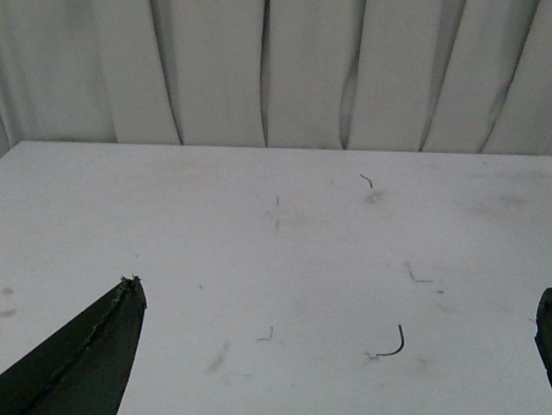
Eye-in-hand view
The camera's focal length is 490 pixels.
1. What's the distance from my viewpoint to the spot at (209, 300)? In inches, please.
18.2 inches
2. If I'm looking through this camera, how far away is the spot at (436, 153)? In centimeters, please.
70.4 centimeters
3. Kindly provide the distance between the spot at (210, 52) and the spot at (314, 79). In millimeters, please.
138 millimeters
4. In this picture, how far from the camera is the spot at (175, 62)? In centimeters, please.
62.4 centimeters
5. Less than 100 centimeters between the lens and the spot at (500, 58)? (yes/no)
Yes
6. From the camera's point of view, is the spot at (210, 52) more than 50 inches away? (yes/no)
No
